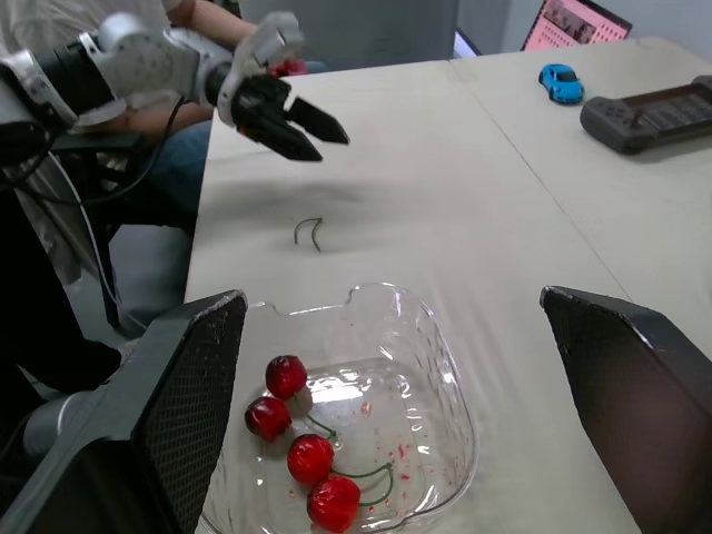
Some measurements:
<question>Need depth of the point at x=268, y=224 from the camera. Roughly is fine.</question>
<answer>46 cm</answer>
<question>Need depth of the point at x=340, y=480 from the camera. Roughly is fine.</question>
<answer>27 cm</answer>
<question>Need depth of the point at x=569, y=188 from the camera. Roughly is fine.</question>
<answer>48 cm</answer>
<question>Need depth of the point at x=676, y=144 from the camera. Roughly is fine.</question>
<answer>52 cm</answer>
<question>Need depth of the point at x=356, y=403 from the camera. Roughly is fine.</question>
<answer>32 cm</answer>
